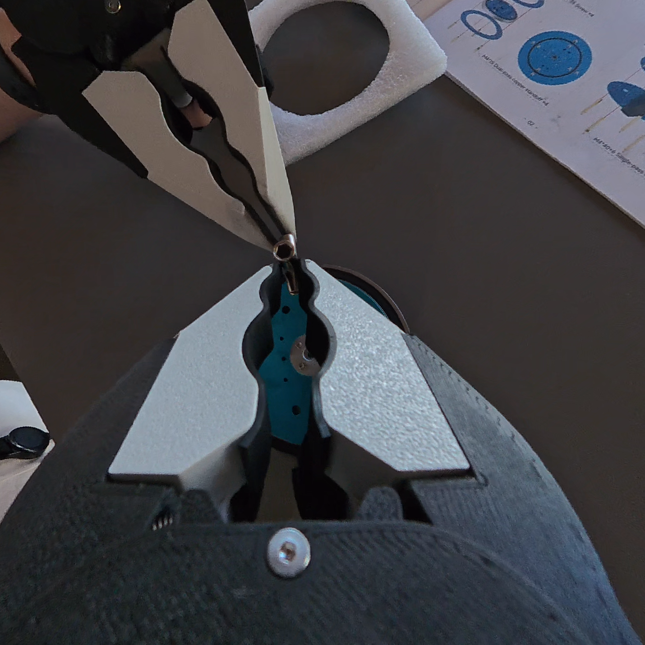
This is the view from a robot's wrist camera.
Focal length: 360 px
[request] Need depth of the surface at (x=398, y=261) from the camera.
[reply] 20.8 cm
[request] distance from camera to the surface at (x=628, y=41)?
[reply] 21.8 cm
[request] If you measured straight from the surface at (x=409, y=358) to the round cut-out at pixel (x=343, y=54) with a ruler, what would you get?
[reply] 24.5 cm
